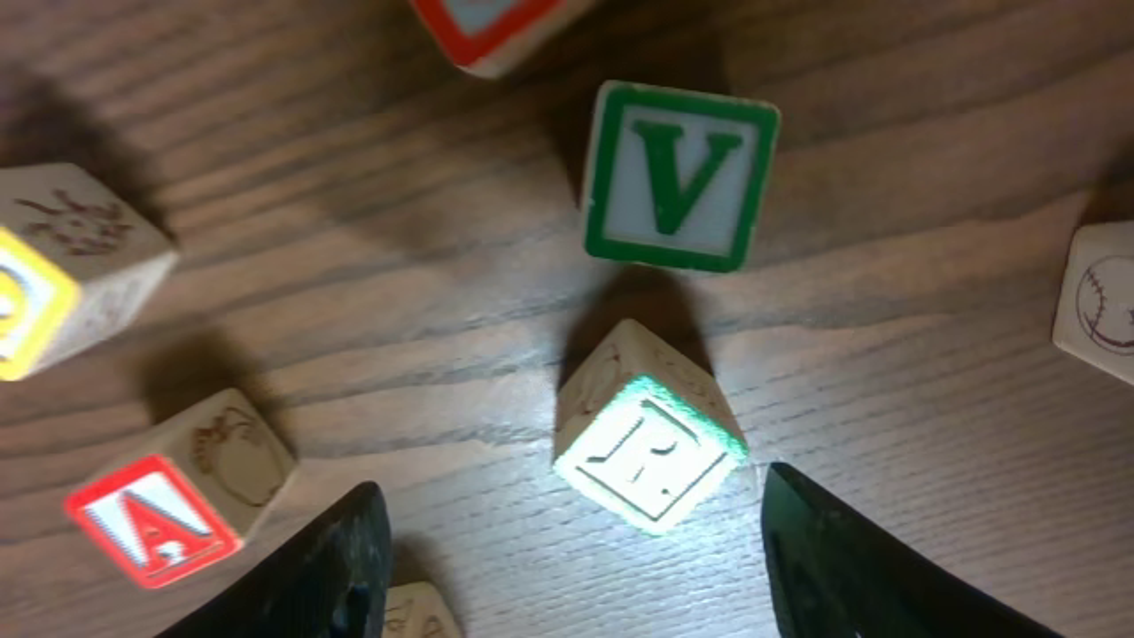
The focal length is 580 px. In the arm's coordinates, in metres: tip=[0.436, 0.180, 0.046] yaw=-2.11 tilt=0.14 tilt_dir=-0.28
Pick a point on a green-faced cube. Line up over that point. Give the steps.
Green-faced cube: pixel (651, 445)
Where the gripper would land: (565, 454)
Offset right in the picture ≈ 0.017 m
Offset up in the picture ≈ 0.003 m
Picture right, in the arm's axes = (cos(yaw), sin(yaw)) = (cos(-2.11), sin(-2.11)) = (-0.513, -0.858)
Picture up, in the arm's axes = (-sin(yaw), cos(yaw)) = (0.858, -0.513)
Move = offset right * picture right + offset up * picture up = 0.017 * (-0.513, -0.858) + 0.003 * (0.858, -0.513) = (-0.006, -0.016) m
Goal = tip + move = (0.436, 0.180) + (-0.006, -0.016) = (0.430, 0.164) m
Distance to move = sqrt((-0.006)^2 + (-0.016)^2) = 0.017 m
Lined up before the move (within 0.02 m)? 0.017 < 0.02, so yes
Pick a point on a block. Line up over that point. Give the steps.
Block: pixel (170, 507)
Where the gripper would land: (565, 454)
Offset right in the picture ≈ -0.086 m
Offset up in the picture ≈ -0.016 m
Picture right, in the arm's axes = (cos(yaw), sin(yaw)) = (cos(-2.11), sin(-2.11)) = (-0.513, -0.858)
Picture up, in the arm's axes = (-sin(yaw), cos(yaw)) = (0.858, -0.513)
Move = offset right * picture right + offset up * picture up = -0.086 * (-0.513, -0.858) + (-0.016) * (0.858, -0.513) = (0.030, 0.082) m
Goal = tip + move = (0.436, 0.180) + (0.030, 0.082) = (0.466, 0.262) m
Distance to move = sqrt(0.030^2 + 0.082^2) = 0.087 m
Lined up before the move (within 0.02 m)? 0.087 >= 0.02, so no
